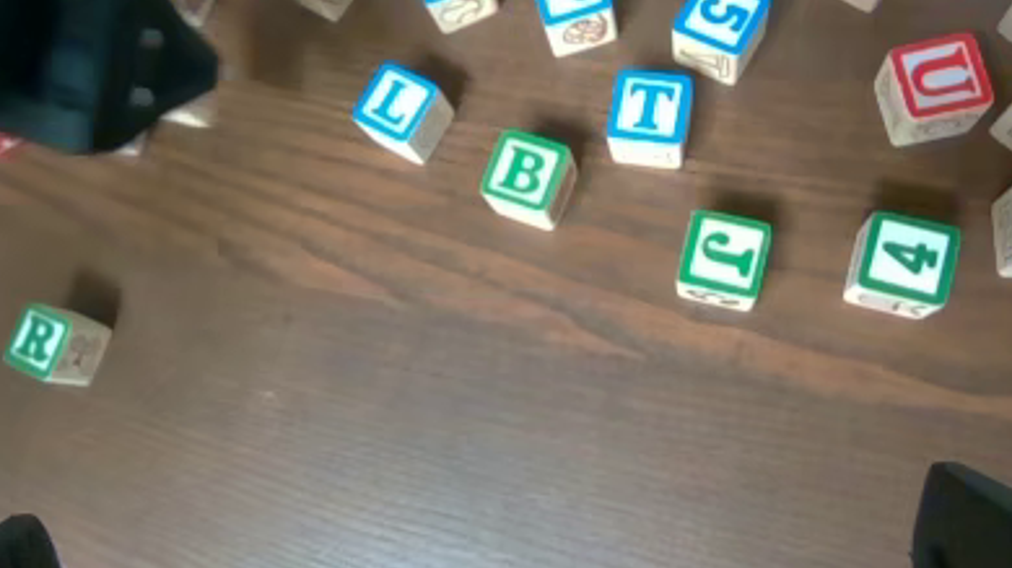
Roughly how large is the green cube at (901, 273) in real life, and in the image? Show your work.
Physical size ≈ 3.4 cm
Edge pixels: (893, 311), (913, 220)
Apparent size = √((913 − 893)² + (311 − 220)²) = 93 px
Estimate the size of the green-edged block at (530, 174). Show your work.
Physical size ≈ 3.6 cm
Edge pixels: (515, 220), (542, 139)
Apparent size = √((542 − 515)² + (220 − 139)²) = 85 px
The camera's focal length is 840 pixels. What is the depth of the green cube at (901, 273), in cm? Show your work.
Depth = focal length × physical size / apparent size = 840 × 3.4 / 93 = 30.7 cm
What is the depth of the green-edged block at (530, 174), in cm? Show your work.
Depth = focal length × physical size / apparent size = 840 × 3.6 / 85 = 35.6 cm
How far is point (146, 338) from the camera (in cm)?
41.0
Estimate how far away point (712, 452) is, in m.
0.332
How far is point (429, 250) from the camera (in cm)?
38.2
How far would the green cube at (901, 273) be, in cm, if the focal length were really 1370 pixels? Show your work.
Depth = focal length × physical size / apparent size = 1370 × 3.4 / 93 = 50.1 cm
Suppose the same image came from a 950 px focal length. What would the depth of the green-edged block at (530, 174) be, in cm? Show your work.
Depth = focal length × physical size / apparent size = 950 × 3.6 / 85 = 40.2 cm
